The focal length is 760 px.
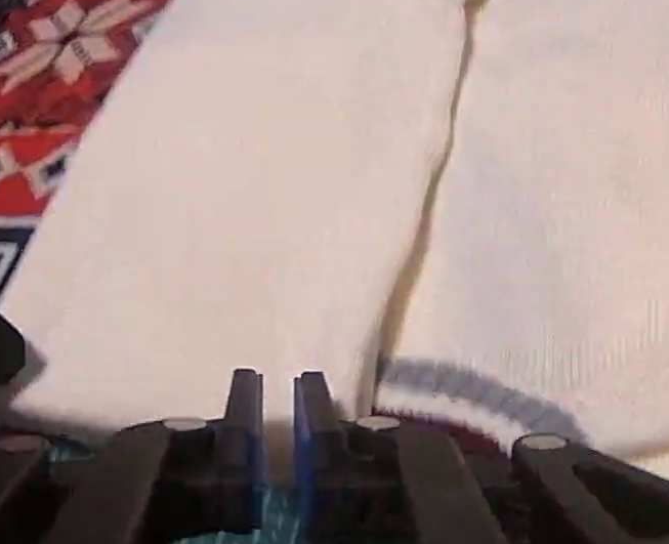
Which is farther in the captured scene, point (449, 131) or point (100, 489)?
point (449, 131)

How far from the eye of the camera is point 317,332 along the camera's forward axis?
7.65 inches

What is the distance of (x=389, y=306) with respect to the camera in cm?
20.1

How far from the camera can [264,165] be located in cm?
23.8

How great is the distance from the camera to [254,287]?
21.2 cm

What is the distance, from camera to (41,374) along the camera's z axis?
0.703 ft

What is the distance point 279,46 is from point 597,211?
5.13 inches

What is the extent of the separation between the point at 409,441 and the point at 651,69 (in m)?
0.175

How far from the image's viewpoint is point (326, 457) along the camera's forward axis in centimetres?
10.0

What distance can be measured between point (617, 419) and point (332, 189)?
10.8 cm

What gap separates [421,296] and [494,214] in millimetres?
32

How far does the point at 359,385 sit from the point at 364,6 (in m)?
0.150

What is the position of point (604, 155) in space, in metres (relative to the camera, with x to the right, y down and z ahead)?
(0.078, -0.032, 0.209)

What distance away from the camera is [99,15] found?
396 millimetres

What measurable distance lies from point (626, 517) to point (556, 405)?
10.2cm

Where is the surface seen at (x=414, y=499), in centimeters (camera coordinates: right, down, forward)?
(0.9, 2.5, 8.0)

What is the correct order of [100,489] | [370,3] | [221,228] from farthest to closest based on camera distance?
1. [370,3]
2. [221,228]
3. [100,489]

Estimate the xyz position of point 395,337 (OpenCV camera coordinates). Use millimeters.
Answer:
(16, 17, 200)

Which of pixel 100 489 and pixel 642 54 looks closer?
pixel 100 489

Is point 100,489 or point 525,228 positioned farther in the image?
point 525,228

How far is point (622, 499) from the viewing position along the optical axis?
0.077 meters

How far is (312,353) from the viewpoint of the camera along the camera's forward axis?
0.618 ft

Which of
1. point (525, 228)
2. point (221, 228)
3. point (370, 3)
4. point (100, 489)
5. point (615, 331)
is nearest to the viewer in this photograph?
point (100, 489)
